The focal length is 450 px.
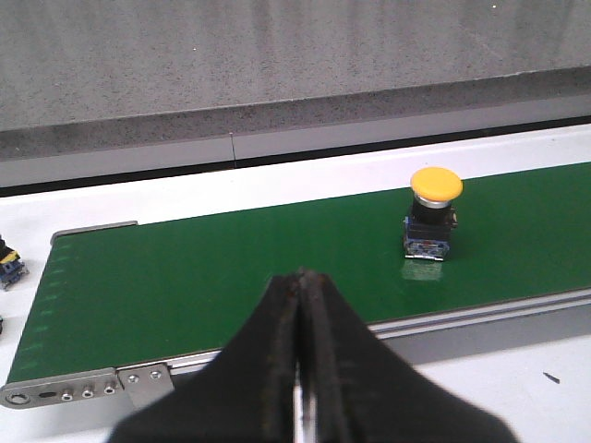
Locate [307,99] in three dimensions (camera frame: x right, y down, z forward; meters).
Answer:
(0.014, -0.126, 0.559)

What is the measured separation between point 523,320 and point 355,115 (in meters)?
0.308

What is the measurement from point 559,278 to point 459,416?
1.173 feet

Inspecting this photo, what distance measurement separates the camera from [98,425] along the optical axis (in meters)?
0.357

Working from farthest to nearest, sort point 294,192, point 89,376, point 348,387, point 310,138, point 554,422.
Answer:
1. point 310,138
2. point 294,192
3. point 554,422
4. point 89,376
5. point 348,387

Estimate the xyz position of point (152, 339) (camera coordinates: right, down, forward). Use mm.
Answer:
(-106, 102, 336)

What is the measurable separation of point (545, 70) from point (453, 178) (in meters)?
0.343

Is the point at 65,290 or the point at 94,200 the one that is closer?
the point at 65,290

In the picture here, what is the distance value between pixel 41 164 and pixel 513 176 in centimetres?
54.9

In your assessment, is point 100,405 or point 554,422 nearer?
point 554,422

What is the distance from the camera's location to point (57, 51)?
689 mm

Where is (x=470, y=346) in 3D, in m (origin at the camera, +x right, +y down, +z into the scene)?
(0.152, 0.127, 0.397)

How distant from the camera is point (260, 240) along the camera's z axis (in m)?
0.410

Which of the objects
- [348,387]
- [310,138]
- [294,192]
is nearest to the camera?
[348,387]

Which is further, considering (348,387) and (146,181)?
(146,181)

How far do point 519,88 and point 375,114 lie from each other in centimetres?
19.5

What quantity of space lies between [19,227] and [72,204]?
0.061 metres

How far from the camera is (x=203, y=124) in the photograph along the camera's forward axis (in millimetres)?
559

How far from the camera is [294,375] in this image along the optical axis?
8.2 centimetres

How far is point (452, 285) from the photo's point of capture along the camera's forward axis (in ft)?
1.189

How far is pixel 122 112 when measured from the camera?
54.3cm

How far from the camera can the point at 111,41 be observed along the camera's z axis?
71.2cm

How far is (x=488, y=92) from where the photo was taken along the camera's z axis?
1.964 feet
